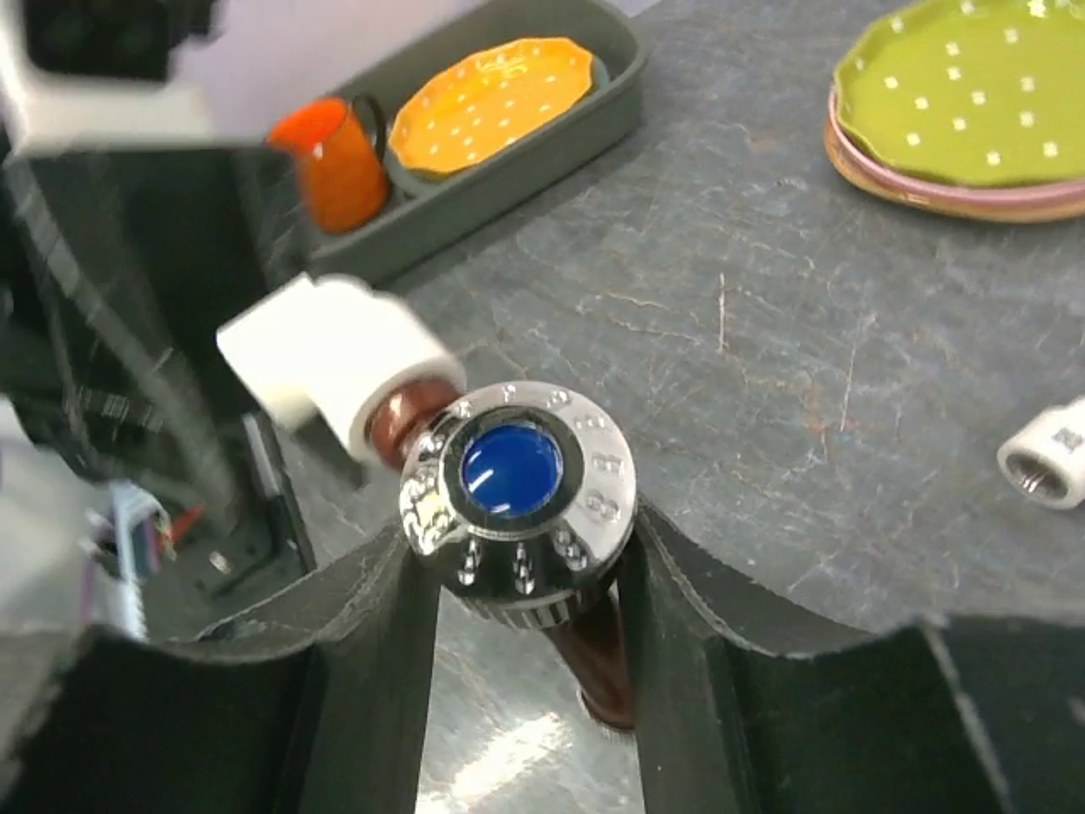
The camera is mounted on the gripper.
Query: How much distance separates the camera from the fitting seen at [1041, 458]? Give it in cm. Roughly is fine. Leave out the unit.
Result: 29
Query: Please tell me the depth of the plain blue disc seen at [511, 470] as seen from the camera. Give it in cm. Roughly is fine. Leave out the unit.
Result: 11
